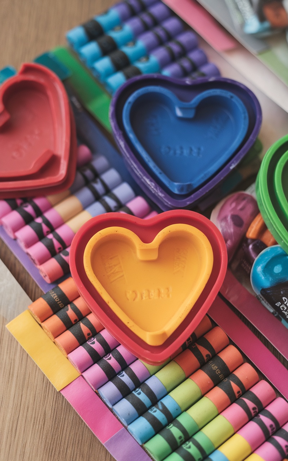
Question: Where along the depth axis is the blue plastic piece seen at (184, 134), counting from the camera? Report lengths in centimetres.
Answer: About 31.8 cm.

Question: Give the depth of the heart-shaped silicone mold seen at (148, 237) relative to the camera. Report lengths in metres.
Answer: About 0.288 m.

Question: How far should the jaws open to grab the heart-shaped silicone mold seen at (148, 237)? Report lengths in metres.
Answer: About 0.066 m.

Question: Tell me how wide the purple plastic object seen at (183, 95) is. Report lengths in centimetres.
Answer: About 7.1 cm.

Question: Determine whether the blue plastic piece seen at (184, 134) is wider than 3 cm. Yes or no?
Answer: Yes.

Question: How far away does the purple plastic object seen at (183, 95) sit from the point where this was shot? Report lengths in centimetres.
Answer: About 32.0 cm.

